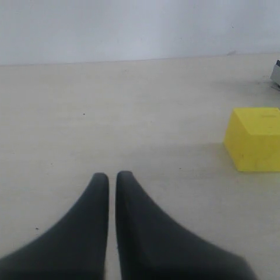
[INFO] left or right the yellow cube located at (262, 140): Right
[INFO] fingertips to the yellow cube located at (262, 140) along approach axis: 9 inches
